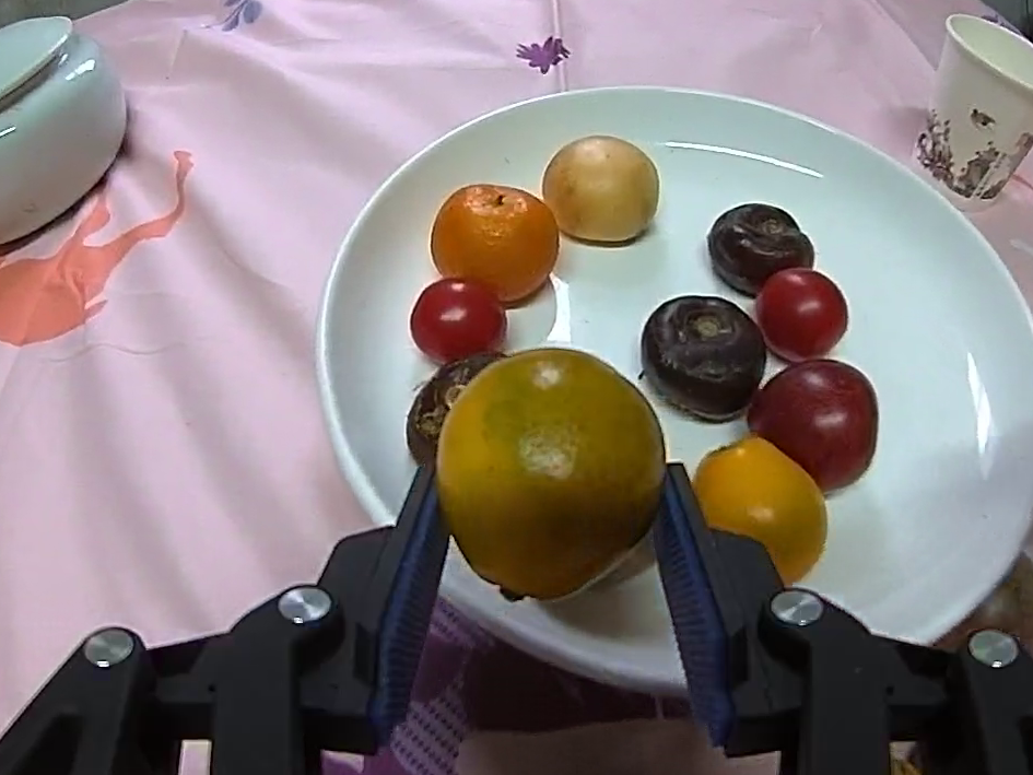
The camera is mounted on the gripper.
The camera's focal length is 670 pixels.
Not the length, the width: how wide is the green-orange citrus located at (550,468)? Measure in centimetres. 3.8 cm
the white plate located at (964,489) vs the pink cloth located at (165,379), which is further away the pink cloth
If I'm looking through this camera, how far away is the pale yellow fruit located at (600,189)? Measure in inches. 9.8 in
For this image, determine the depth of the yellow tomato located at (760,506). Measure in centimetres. 15.3 cm
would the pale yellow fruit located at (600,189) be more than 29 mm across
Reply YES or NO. YES
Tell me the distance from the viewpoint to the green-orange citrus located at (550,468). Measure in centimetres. 9.7 cm
